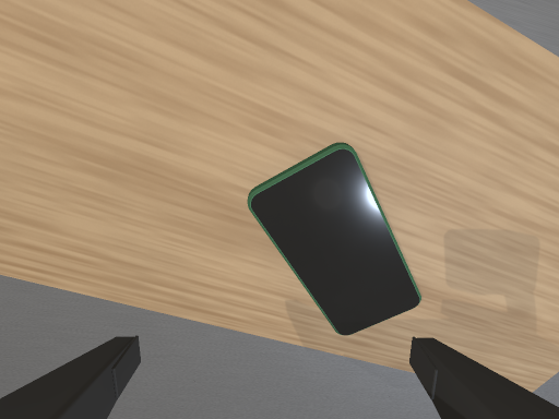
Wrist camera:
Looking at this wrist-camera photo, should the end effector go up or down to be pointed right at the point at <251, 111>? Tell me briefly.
The answer is up.
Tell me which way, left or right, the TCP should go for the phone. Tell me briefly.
I'd say right.
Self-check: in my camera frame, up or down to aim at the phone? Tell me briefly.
Up from the camera's view.
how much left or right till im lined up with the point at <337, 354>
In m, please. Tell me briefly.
Probably 0.052 m to the right.
